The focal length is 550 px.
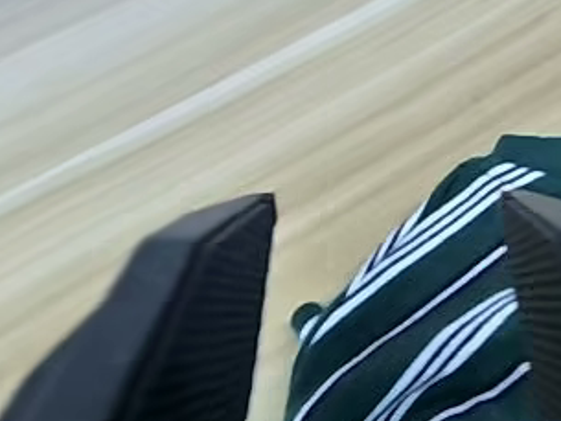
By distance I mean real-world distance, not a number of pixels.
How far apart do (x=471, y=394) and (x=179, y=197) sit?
14.4 cm

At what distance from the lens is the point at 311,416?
6.61 inches

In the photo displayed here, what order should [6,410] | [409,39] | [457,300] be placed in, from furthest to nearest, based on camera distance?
[409,39], [457,300], [6,410]

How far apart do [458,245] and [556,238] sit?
114 mm

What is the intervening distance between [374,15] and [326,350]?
18.4cm

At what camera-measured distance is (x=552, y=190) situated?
188 millimetres

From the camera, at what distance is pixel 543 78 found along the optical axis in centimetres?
22.8

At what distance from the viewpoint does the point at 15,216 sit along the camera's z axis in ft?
0.873

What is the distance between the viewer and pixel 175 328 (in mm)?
68

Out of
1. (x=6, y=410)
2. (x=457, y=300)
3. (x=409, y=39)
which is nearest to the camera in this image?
(x=6, y=410)

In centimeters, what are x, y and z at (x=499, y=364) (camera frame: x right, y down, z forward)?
(6.5, 4.6, 16.0)

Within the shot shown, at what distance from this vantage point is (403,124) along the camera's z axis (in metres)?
0.235

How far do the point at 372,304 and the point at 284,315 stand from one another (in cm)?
3.3

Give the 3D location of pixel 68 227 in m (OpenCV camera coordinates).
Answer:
(-0.090, 0.007, 0.252)

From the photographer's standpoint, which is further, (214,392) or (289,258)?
(289,258)

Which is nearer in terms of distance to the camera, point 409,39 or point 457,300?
point 457,300

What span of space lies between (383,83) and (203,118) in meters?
0.088

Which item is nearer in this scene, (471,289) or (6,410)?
(6,410)

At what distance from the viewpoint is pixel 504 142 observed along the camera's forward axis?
0.655ft

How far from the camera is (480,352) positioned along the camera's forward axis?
16.2cm

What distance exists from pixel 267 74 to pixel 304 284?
0.124 m

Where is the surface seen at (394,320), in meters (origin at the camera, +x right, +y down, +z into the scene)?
(0.037, 0.035, 0.176)

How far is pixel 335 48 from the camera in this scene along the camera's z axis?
10.88 inches
